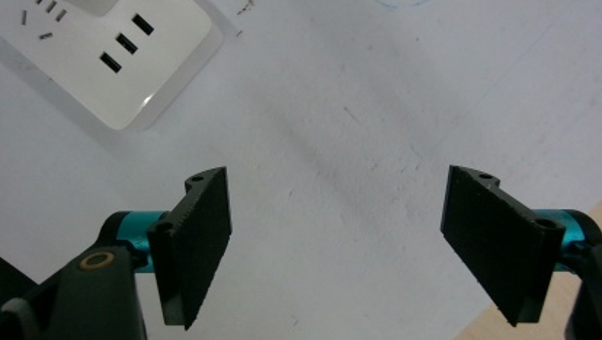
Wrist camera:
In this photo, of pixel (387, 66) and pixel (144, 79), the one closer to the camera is pixel (144, 79).
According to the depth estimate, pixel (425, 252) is 9.1 inches from the camera.
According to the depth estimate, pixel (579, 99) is 8.6 inches from the camera.
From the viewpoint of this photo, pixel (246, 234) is 8.8 inches away.
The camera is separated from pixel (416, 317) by 9.4 inches.
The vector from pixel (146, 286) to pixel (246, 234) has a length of 3.3 inches.
